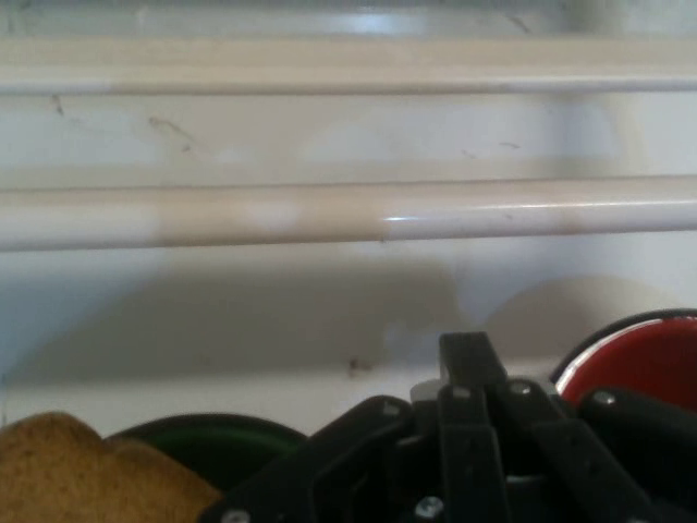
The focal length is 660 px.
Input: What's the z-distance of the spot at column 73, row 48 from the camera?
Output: Approx. 19.3 centimetres.
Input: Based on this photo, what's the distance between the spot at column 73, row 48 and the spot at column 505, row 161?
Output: Approx. 24.8 centimetres.
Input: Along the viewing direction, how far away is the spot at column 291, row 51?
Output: Approx. 20.0 centimetres.
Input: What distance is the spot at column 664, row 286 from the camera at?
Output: Approx. 34.6 centimetres.
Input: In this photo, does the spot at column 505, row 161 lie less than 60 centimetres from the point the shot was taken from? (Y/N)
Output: Y.
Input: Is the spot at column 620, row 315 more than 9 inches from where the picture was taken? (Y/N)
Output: Y.
